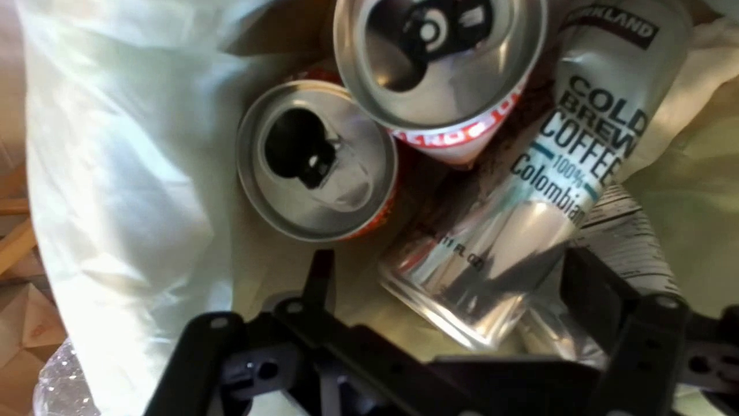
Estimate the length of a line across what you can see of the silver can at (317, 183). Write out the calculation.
Physical span ≈ 5.4 cm
Edge pixels: (317, 81), (317, 241)
Apparent span = 241 - 81 = 160 px
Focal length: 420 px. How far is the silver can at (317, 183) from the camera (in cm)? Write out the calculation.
Distance = focal length · physical span / apparent span = 420 · 5.4 / 160 = 14.2 cm
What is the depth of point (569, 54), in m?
0.14
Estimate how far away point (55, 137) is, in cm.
8.2
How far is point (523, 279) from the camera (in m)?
0.15
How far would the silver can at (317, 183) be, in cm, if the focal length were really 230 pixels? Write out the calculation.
Distance = focal length · physical span / apparent span = 230 · 5.4 / 160 = 7.8 cm
